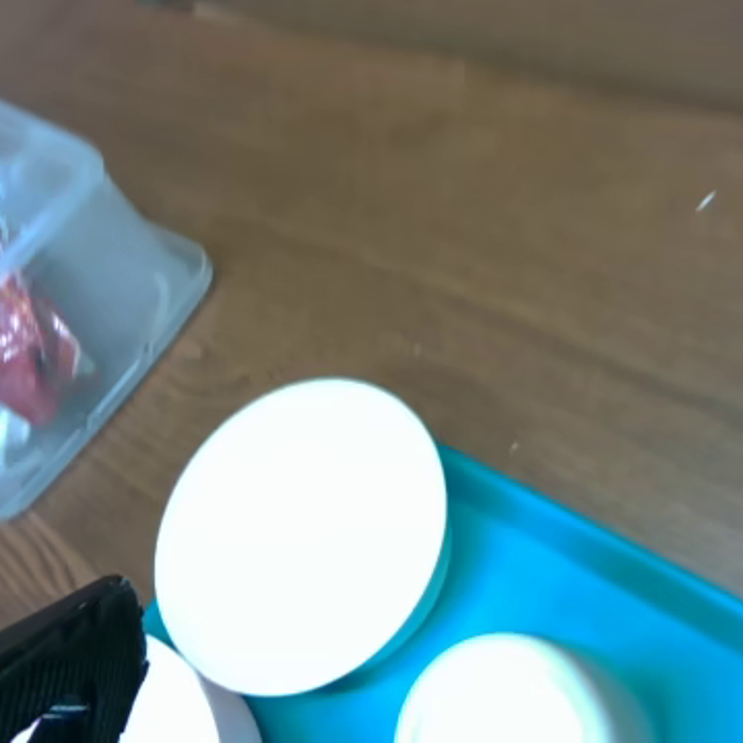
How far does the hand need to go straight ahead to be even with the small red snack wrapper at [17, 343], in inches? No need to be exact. 8 in
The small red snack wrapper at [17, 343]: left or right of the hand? left
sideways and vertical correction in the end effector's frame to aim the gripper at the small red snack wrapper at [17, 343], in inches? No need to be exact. left 8 in, down 2 in
